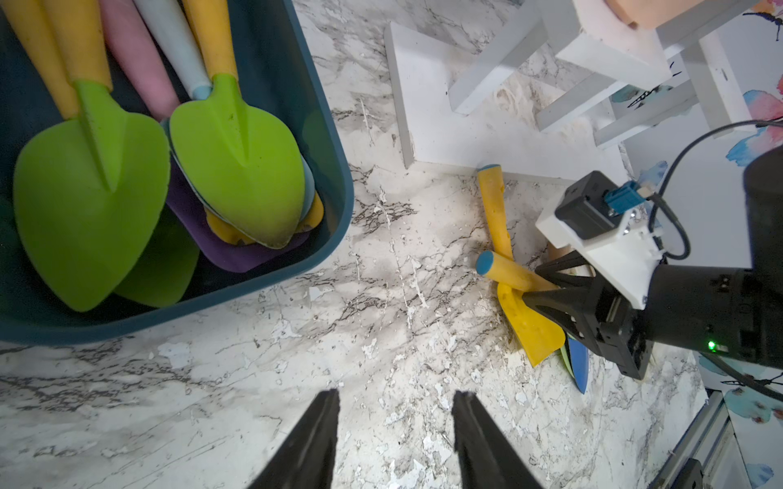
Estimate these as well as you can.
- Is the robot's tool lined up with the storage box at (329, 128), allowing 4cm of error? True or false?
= false
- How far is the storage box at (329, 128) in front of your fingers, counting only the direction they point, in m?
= 0.120
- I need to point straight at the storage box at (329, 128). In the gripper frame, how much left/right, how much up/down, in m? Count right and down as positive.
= -0.040, -0.074
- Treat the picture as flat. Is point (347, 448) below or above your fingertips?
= below
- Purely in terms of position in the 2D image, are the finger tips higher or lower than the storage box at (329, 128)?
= lower
